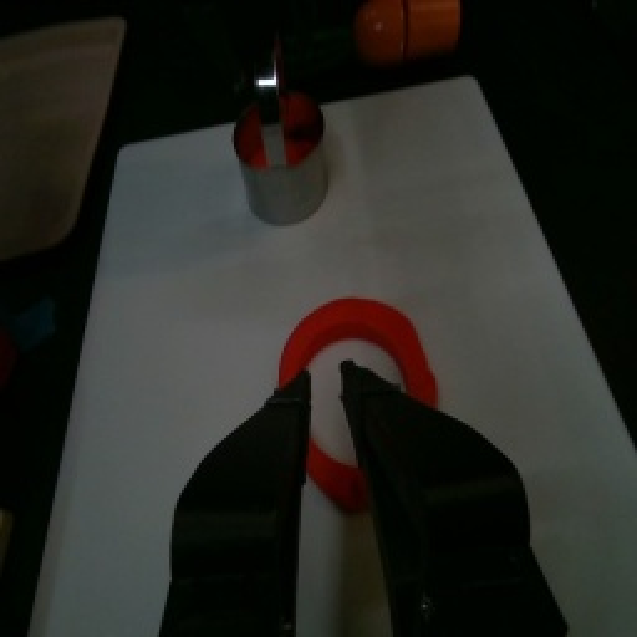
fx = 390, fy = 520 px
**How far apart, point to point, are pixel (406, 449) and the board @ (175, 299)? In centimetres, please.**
17.5cm.

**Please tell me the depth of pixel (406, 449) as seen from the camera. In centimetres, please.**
8.4cm.

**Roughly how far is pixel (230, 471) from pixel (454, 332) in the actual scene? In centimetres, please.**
14.6cm.

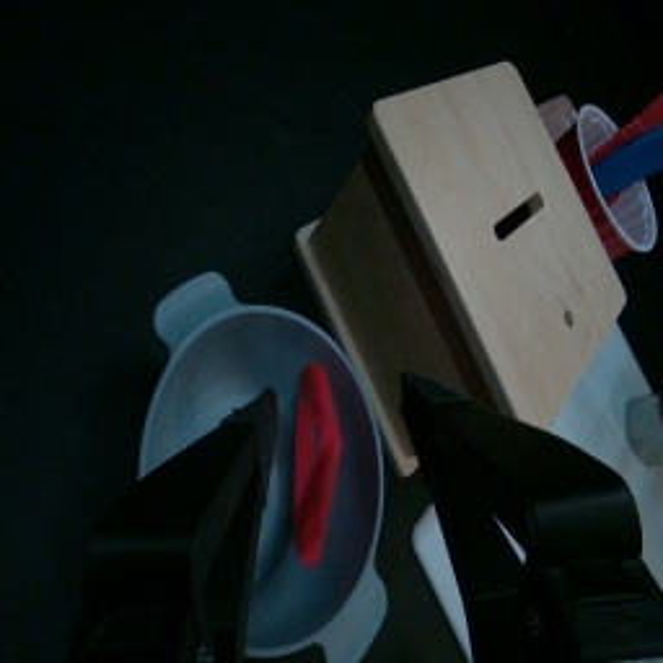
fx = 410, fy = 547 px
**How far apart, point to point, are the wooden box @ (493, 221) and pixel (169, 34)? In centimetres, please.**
25.8cm.

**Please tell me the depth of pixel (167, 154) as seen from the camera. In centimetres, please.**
27.9cm.

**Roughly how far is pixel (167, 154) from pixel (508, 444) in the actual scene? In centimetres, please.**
27.0cm.

